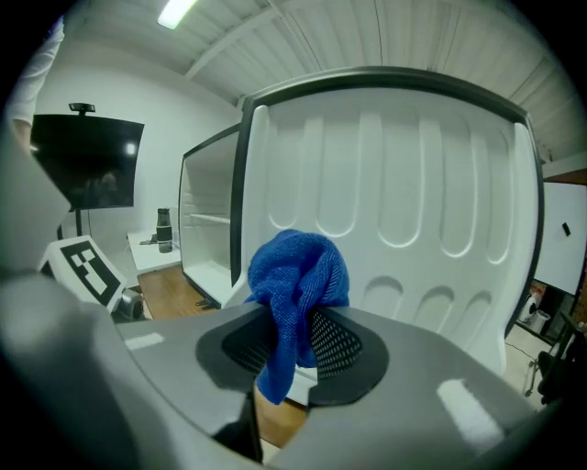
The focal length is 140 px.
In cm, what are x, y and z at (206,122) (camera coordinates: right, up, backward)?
(-125.0, 153.3, -144.0)

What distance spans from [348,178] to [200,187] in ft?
1.778

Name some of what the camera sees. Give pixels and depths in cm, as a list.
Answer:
- bunched blue cloth (298,271): 9.1 cm

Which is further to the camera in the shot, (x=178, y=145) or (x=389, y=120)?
(x=178, y=145)

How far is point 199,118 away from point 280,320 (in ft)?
7.873

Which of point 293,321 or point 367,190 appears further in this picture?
point 367,190

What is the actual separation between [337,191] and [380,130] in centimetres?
7.5

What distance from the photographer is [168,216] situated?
626 millimetres

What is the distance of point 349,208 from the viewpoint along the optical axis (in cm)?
12.7

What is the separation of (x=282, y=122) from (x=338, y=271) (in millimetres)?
179

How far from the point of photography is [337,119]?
0.392ft

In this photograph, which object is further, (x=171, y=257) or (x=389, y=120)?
(x=171, y=257)

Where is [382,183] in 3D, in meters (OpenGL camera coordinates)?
(0.079, 0.044, -0.111)

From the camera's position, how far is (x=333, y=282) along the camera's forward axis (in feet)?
0.286

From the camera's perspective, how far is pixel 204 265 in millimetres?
501

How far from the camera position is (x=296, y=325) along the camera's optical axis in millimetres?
83

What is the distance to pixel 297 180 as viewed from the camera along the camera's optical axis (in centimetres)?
14.7

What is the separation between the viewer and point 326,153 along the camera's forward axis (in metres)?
0.130
